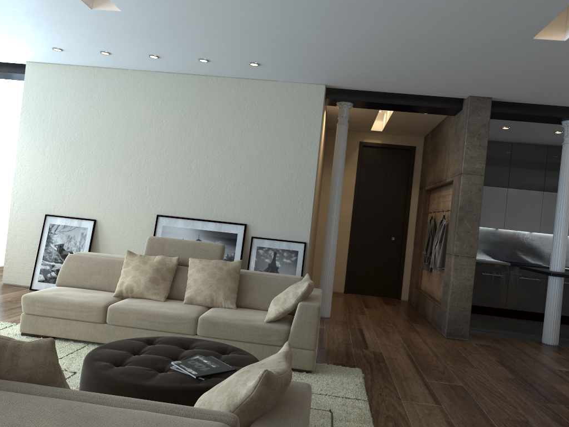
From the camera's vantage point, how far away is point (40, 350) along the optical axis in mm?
1510

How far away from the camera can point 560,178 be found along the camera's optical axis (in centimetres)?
644

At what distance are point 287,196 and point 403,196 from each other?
11.7 ft

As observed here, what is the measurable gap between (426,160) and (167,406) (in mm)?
7845

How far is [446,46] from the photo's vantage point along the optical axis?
4.59m

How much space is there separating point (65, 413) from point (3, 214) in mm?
8393

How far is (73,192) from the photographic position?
6.55 meters

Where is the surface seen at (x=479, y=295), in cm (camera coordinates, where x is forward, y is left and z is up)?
(824, -325, -136)

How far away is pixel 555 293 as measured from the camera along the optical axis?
20.9 ft

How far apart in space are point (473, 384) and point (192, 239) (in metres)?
3.65

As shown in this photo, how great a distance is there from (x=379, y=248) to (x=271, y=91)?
4.06 metres

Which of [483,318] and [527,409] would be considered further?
[483,318]

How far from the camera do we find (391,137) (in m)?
9.07

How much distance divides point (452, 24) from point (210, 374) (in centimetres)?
333

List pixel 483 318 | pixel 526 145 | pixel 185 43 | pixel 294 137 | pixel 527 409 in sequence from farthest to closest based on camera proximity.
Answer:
pixel 526 145 > pixel 483 318 > pixel 294 137 > pixel 185 43 > pixel 527 409

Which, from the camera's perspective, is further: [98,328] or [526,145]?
[526,145]

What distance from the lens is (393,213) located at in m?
9.13

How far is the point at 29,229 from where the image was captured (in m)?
6.59

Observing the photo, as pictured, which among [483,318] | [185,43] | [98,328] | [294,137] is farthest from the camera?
[483,318]

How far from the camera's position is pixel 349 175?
9123 millimetres

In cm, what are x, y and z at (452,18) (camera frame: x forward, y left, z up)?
(398, -135, 157)

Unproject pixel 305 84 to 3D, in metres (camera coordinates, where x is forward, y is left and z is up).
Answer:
(6.29, -0.27, 1.64)

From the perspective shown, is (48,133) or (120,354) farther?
(48,133)
